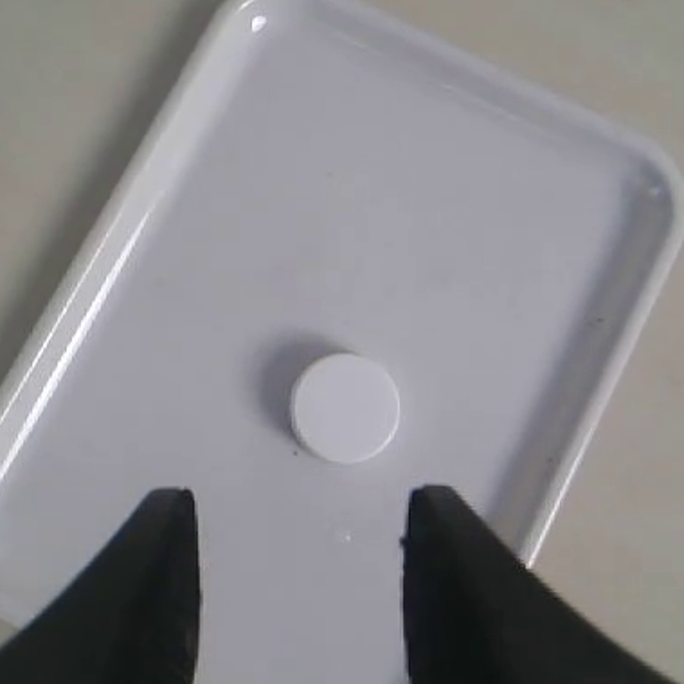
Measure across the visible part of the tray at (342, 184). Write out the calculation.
Physical size ≈ 19.7 cm
Edge pixels: (84, 246), (554, 507)
Size in the image = √((554 - 84)² + (507 - 246)²) = 538 px
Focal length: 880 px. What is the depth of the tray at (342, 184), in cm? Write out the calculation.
Distance from the camera = focal length · physical size / size in the image = 880 · 19.7 / 538 = 32.2 cm
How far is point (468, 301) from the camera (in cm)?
33.5
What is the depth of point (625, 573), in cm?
31.9
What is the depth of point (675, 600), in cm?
31.7
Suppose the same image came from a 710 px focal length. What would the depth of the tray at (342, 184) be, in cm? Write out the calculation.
Distance from the camera = focal length · physical size / size in the image = 710 · 19.7 / 538 = 26.0 cm
